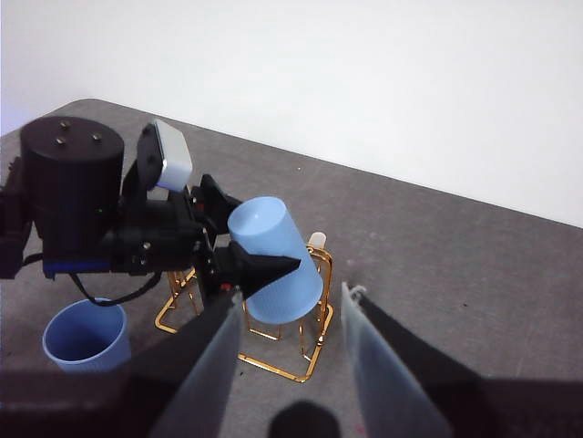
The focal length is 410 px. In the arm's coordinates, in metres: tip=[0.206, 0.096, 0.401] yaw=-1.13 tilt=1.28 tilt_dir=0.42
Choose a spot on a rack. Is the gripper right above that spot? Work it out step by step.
Rack: at (310, 359)
Going straight down, the gripper lands: below the image
Offset right in the image ~ 0.047 m
Offset up in the image ~ 0.226 m
Image right, in the arm's axes = (cos(yaw), sin(yaw)) = (cos(-1.13), sin(-1.13)) = (0.427, -0.904)
Image up, in the arm's axes = (-sin(yaw), cos(yaw)) = (0.904, 0.427)
Move = offset right * image right + offset up * image up = 0.047 * (0.427, -0.904) + 0.226 * (0.904, 0.427) = (0.224, 0.054) m
Goal = tip + move = (0.206, 0.096) + (0.224, 0.054) = (0.430, 0.150) m
Length of the move = sqrt(0.224**2 + 0.054**2) = 0.230 m
Lined up (within 0.02 m)? 0.230 >= 0.02, so no
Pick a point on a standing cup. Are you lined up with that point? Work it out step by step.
Standing cup: at (85, 333)
Going straight down, the gripper lands: below the image
Offset right in the image ~ -0.225 m
Offset up in the image ~ 0.210 m
Image right, in the arm's axes = (cos(yaw), sin(yaw)) = (cos(-1.13), sin(-1.13)) = (0.427, -0.904)
Image up, in the arm's axes = (-sin(yaw), cos(yaw)) = (0.904, 0.427)
Move = offset right * image right + offset up * image up = -0.225 * (0.427, -0.904) + 0.210 * (0.904, 0.427) = (0.094, 0.293) m
Goal = tip + move = (0.206, 0.096) + (0.094, 0.293) = (0.300, 0.389) m
Length of the move = sqrt(0.094**2 + 0.293**2) = 0.308 m
Lined up (within 0.02 m)? 0.308 >= 0.02, so no
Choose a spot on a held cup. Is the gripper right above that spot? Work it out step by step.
Held cup: at (288, 290)
Going straight down, the gripper lands: below the image
Offset right in the image ~ 0.006 m
Offset up in the image ~ 0.174 m
Image right, in the arm's axes = (cos(yaw), sin(yaw)) = (cos(-1.13), sin(-1.13)) = (0.427, -0.904)
Image up, in the arm's axes = (-sin(yaw), cos(yaw)) = (0.904, 0.427)
Move = offset right * image right + offset up * image up = 0.006 * (0.427, -0.904) + 0.174 * (0.904, 0.427) = (0.160, 0.069) m
Goal = tip + move = (0.206, 0.096) + (0.160, 0.069) = (0.366, 0.165) m
Length of the move = sqrt(0.160**2 + 0.069**2) = 0.174 m
Lined up (within 0.02 m)? 0.174 >= 0.02, so no
